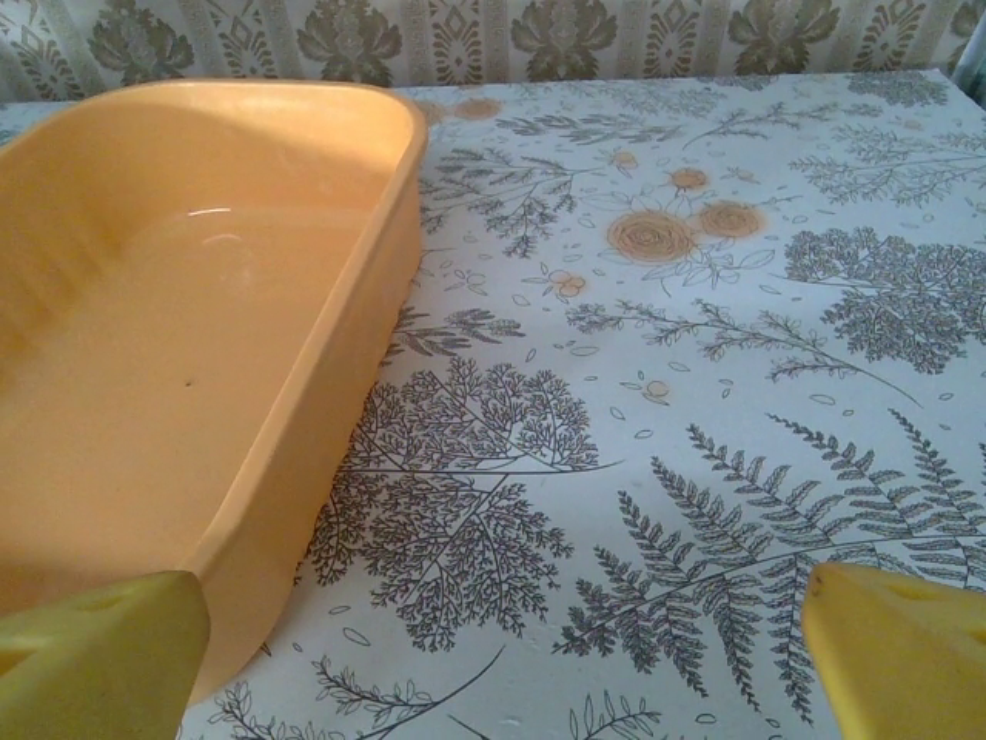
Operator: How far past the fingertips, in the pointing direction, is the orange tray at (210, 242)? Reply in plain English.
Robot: Ignoring sideways offset, the orange tray is ahead of the fingertips along the approach axis by 21.3 cm.
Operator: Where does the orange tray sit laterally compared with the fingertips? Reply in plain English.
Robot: Relative to the jaws, the side-to-side position of the orange tray is 13.5 cm to the left.
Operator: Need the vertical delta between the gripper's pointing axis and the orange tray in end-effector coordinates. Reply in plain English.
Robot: In the eye-in-hand camera, the up/down gap between the gripper's aim and the orange tray is 0.6 cm up.
